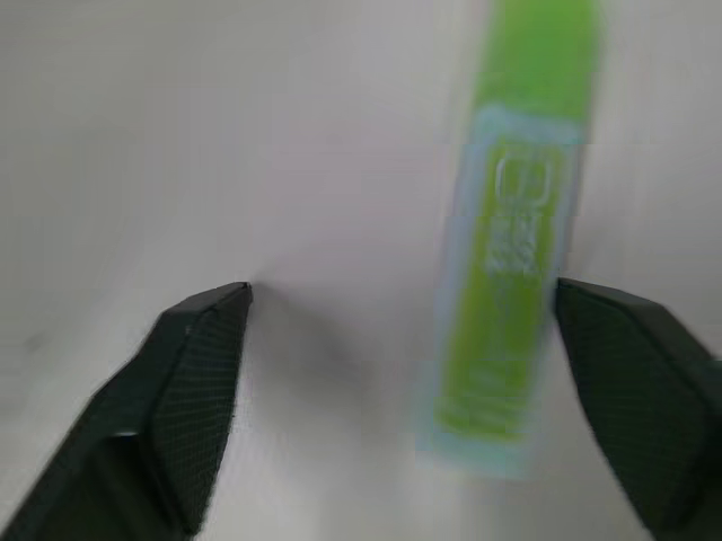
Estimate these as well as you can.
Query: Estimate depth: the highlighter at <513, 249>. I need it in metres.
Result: 0.095 meters
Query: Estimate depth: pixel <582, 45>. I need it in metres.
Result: 0.099 meters
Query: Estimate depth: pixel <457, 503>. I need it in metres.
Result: 0.093 meters
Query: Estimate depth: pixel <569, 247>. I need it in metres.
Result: 0.095 meters
